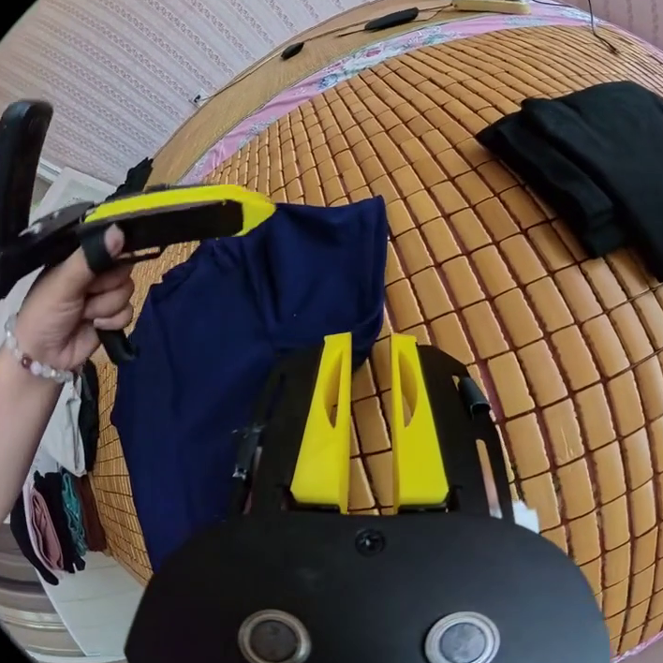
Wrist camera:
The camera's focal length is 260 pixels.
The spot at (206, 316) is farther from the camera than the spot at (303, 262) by 0.07 metres.
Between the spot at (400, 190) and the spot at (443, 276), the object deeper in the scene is the spot at (400, 190).
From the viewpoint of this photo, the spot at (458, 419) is 0.07 metres away.
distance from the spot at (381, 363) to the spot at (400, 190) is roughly 0.15 metres
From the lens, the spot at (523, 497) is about 0.11 metres away.
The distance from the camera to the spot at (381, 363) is 0.18 metres.
